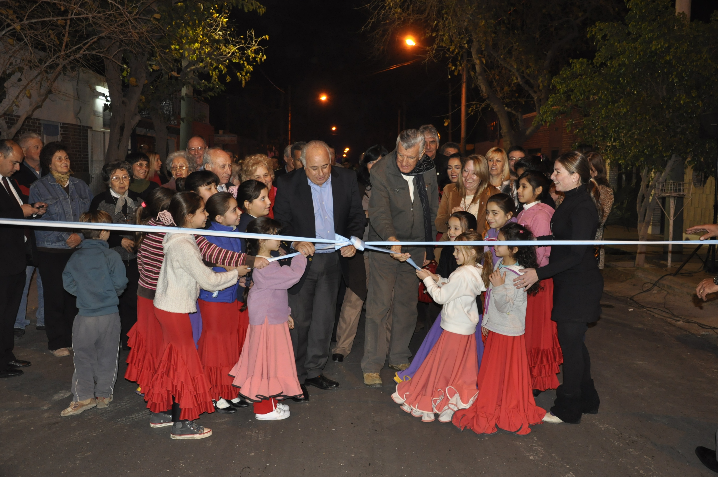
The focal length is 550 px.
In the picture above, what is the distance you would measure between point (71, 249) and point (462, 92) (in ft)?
48.5

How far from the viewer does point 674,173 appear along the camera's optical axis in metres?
12.8

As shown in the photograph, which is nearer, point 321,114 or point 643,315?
point 643,315

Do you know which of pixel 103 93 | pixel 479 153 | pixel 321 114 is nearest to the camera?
pixel 103 93

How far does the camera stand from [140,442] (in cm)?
385

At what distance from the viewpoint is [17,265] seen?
521 centimetres

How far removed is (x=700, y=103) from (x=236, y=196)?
8138 millimetres

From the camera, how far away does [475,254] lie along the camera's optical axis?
14.3 ft

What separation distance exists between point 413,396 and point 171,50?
8.08 meters

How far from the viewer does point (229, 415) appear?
433 centimetres

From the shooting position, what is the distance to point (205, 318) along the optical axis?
4.28 metres

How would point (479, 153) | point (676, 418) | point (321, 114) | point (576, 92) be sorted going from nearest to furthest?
1. point (676, 418)
2. point (576, 92)
3. point (479, 153)
4. point (321, 114)

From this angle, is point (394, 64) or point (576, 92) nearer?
point (576, 92)

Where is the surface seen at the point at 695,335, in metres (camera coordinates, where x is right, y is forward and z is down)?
(4.11, 6.70, 1.18)

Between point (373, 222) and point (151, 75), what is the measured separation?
36.2 feet

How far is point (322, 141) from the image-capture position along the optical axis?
4.82 m

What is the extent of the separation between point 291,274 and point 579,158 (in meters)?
2.34

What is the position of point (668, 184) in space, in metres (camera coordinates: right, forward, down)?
(6.82, 12.10, -1.19)

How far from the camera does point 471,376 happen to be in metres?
4.28

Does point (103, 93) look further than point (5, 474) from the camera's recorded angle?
Yes

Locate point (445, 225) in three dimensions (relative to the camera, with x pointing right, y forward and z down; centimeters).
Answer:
(95, 606, -15)

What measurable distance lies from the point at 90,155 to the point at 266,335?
15.2 meters

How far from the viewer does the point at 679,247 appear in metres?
12.7
